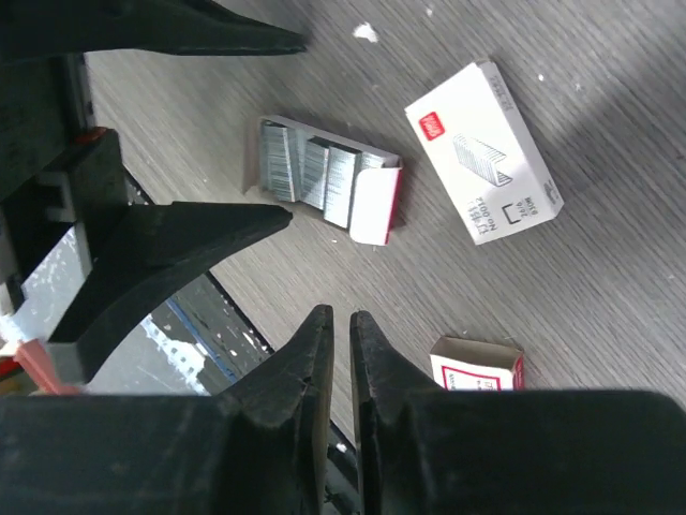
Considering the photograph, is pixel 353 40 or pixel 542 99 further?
pixel 353 40

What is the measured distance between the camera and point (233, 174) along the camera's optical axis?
10.09 inches

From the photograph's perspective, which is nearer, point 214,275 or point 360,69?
point 360,69

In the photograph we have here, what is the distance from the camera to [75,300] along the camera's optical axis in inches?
6.55

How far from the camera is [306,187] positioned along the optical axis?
0.213 meters

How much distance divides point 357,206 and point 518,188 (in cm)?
6.4

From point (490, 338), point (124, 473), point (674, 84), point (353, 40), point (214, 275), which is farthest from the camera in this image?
point (214, 275)

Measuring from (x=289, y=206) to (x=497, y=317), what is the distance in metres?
0.115

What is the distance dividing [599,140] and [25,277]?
0.198 meters

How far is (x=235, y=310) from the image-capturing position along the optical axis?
0.314 m

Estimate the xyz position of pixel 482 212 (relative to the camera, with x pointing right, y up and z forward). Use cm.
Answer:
(4.9, 1.6, 16.3)

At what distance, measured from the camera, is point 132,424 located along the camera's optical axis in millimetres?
33

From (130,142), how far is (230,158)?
92 millimetres

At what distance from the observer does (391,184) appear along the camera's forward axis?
0.183 m

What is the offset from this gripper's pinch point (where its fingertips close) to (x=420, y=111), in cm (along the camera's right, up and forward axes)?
(2.8, 7.0, 1.1)

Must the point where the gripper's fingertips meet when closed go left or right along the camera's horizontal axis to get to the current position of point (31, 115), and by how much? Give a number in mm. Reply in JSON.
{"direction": "left", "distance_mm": 94}

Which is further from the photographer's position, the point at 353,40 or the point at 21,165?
the point at 353,40

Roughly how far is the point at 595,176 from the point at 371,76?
3.57 inches

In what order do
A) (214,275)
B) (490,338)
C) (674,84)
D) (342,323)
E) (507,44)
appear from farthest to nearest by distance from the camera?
(214,275) > (342,323) > (490,338) > (507,44) > (674,84)

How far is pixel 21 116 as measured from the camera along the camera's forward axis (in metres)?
0.137

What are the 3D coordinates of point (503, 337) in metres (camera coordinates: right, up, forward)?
(0.070, -0.035, 0.200)

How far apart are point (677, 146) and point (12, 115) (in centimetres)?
19.4

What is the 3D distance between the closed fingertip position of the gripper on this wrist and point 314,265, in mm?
103

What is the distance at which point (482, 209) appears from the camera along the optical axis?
162 mm

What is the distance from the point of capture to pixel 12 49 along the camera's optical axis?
108 mm

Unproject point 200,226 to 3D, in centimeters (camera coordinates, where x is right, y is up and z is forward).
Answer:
(-6.5, 1.4, 21.2)

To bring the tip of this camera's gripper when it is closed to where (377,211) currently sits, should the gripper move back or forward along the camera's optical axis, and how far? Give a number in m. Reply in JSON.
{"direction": "forward", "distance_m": 0.038}
